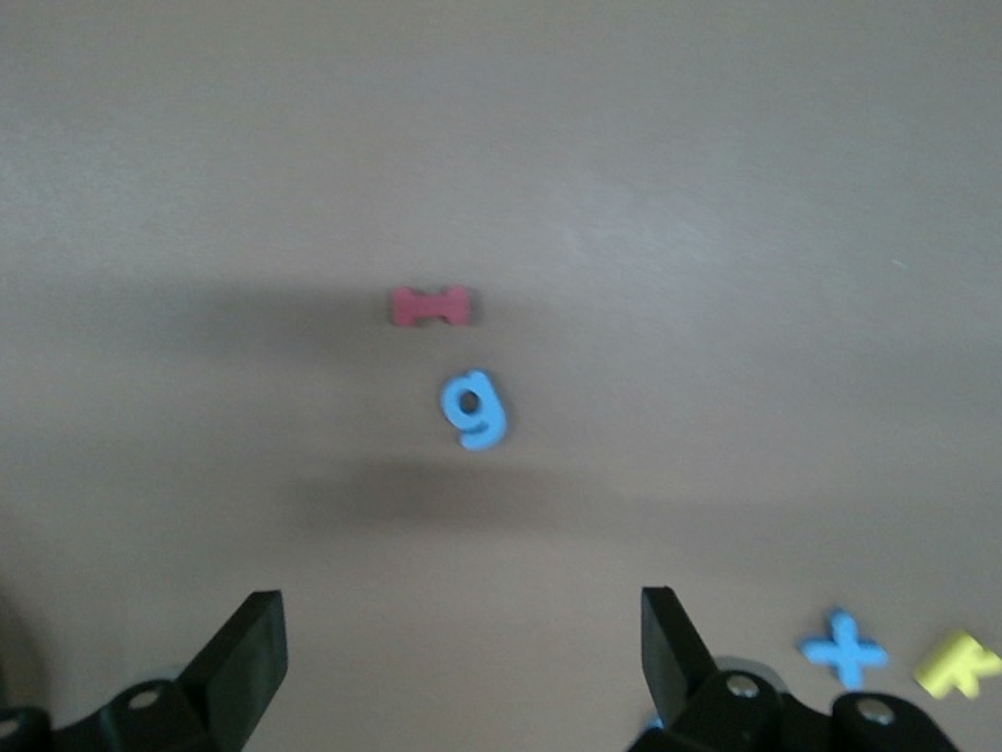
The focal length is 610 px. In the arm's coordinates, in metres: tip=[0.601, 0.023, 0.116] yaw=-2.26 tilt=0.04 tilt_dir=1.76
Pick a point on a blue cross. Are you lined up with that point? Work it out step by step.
Blue cross: pixel (847, 654)
Where the gripper would land: (485, 466)
Offset right in the picture ≈ 0.176 m
Offset up in the picture ≈ -0.095 m
Picture right, in the arm's axes = (cos(yaw), sin(yaw)) = (cos(-2.26), sin(-2.26)) = (-0.636, -0.772)
Picture up, in the arm's axes = (-sin(yaw), cos(yaw)) = (0.772, -0.636)
Move = offset right × picture right + offset up × picture up = 0.176 × (-0.636, -0.772) + (-0.095) × (0.772, -0.636) = (-0.185, -0.075) m
Goal = tip + move = (0.601, 0.023) + (-0.185, -0.075) = (0.416, -0.052) m
Length of the move = √((-0.185)² + (-0.075)²) = 0.200 m
Lined up (within 0.02 m)? 0.200 ≥ 0.02, so no
